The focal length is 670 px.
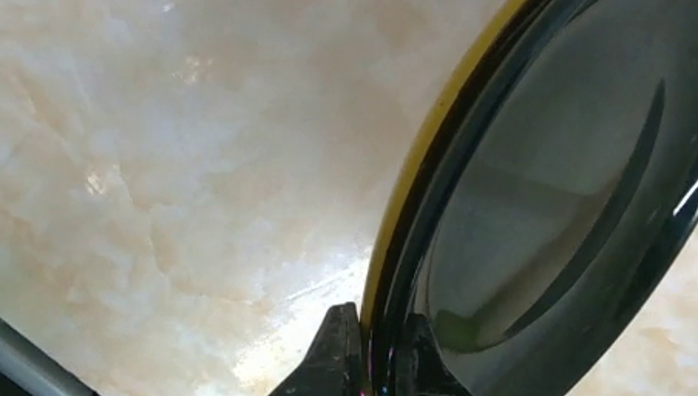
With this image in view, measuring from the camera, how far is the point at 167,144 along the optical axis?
22.3cm

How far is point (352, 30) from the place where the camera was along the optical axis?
21.8cm

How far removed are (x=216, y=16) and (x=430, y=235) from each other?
12.5cm

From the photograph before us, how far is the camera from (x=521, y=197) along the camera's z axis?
165mm

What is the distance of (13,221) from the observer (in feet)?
0.741

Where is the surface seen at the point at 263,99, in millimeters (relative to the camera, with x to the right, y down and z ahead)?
(-28, -32, 222)

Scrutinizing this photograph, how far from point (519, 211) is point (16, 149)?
6.24 inches

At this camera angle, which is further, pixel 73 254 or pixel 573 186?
pixel 73 254

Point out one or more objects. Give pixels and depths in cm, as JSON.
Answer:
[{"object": "black plate", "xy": [578, 181], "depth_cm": 17.9}]

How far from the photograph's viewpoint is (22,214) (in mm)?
225

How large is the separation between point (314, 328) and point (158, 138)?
8.9cm

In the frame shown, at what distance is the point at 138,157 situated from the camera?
0.223 meters

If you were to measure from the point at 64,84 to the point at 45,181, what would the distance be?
33 millimetres

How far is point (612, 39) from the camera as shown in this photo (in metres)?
0.154

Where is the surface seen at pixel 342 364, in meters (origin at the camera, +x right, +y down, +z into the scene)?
(-0.001, 0.027, 0.106)

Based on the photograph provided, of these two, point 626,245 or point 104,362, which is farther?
point 104,362

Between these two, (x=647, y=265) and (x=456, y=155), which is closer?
(x=456, y=155)

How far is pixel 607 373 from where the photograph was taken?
0.902 feet
